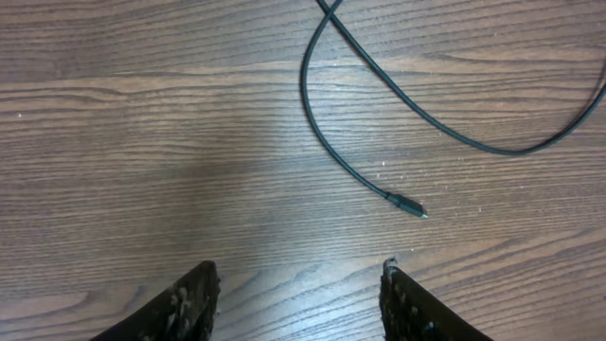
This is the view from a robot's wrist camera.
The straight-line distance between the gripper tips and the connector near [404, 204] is 7 inches.
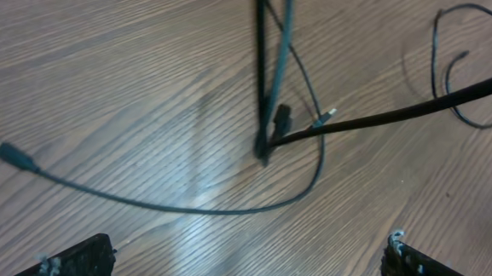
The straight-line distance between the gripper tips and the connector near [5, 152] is 11 inches.
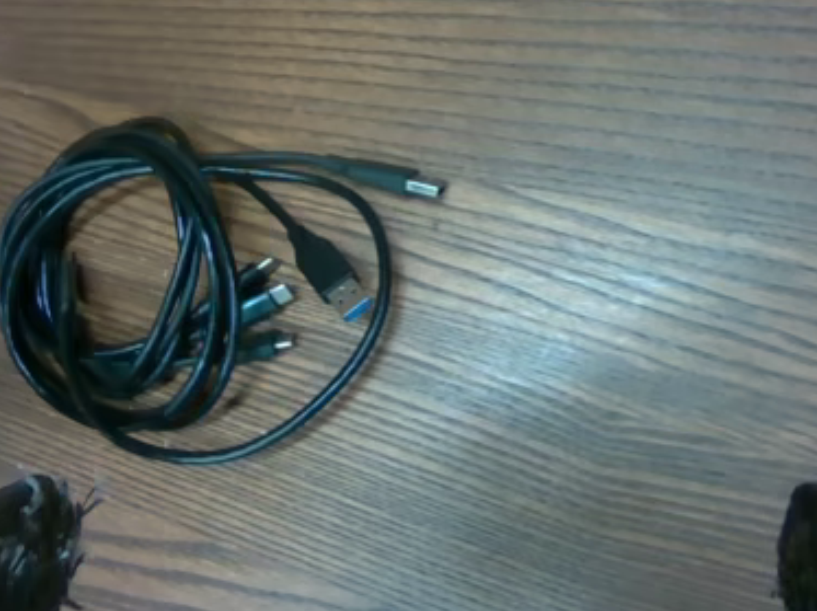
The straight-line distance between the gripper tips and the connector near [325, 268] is 8 inches.
